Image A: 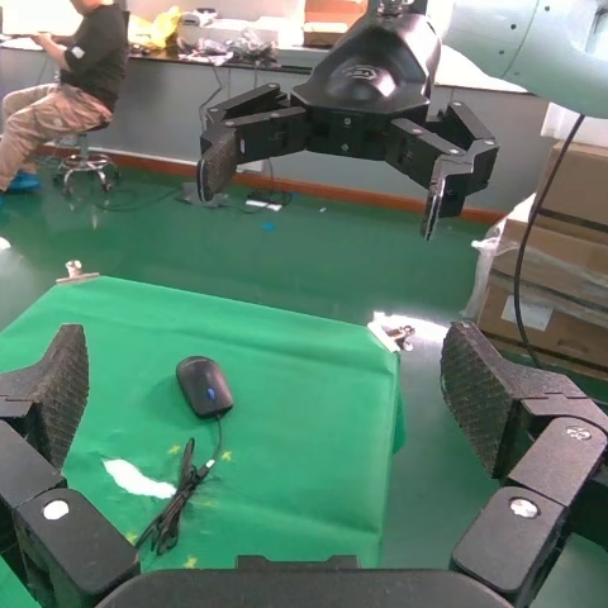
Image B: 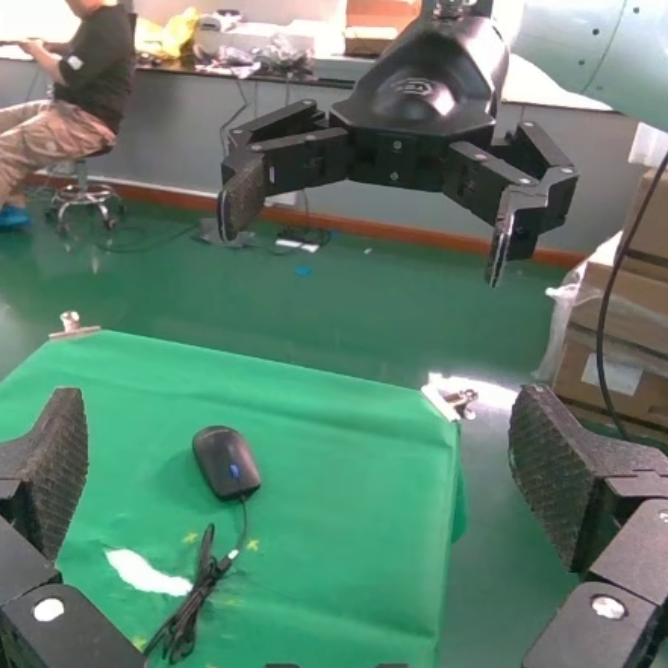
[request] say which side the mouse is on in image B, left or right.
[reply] left
